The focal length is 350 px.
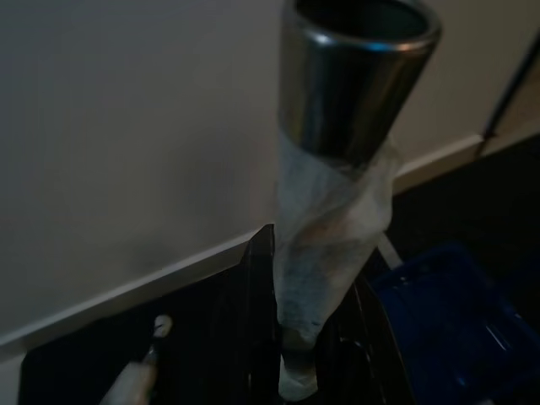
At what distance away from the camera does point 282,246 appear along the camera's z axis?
58 mm

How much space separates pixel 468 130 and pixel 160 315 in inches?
31.68

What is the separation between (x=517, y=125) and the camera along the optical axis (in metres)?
0.87

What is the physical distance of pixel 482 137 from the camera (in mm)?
824

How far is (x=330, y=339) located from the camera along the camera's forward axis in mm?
64

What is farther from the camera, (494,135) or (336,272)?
(494,135)

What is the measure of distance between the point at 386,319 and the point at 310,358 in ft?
0.06

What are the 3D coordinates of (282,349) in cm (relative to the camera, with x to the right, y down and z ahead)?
(0.2, 3.0, 6.9)

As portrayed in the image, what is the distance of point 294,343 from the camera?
0.07 meters

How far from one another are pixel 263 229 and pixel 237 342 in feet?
0.11

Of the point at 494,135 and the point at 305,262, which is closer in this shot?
the point at 305,262

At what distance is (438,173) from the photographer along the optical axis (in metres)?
0.84

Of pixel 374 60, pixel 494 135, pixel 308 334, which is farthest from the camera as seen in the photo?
pixel 494 135

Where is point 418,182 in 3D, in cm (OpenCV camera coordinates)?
(35.5, -4.6, 83.9)

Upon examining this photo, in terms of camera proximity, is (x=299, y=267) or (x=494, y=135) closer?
(x=299, y=267)

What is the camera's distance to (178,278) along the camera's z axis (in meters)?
0.75

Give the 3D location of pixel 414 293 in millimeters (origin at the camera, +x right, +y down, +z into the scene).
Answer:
(301, 195, 731)

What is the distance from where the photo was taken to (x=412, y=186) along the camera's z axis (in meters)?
0.84

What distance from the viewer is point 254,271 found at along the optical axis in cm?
7.2

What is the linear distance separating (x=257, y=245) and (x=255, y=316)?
0.066 ft

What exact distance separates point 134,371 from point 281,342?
2.286 feet

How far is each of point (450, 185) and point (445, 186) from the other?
0.038 feet

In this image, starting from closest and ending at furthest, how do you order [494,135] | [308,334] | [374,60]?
[374,60], [308,334], [494,135]
